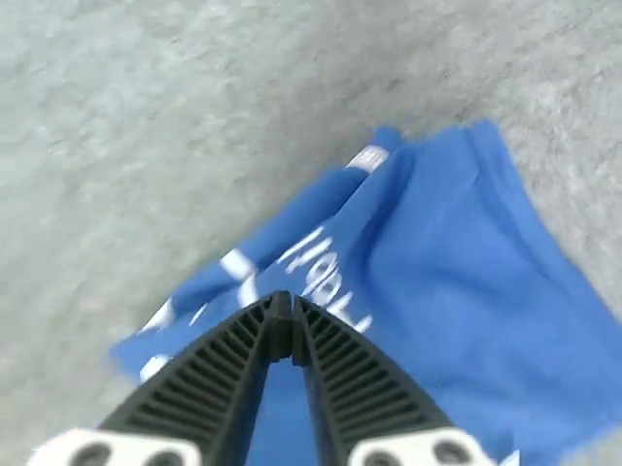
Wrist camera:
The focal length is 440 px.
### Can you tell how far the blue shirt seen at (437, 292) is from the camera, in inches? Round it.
8 inches

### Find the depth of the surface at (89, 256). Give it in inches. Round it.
8 inches

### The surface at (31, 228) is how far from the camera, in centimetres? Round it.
20 centimetres

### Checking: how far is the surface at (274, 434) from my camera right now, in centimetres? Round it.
19 centimetres

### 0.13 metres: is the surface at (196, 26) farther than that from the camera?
Yes

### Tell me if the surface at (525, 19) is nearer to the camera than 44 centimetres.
Yes

